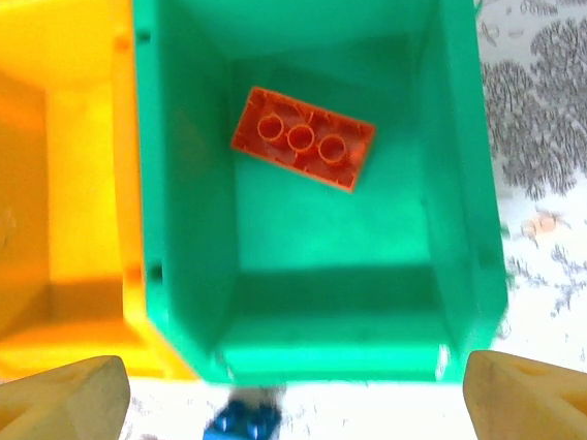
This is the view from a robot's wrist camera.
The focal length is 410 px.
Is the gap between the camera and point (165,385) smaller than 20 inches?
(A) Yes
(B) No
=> A
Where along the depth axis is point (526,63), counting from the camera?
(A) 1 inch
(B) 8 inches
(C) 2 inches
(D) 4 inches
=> B
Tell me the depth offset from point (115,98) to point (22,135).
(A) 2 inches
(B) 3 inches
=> B
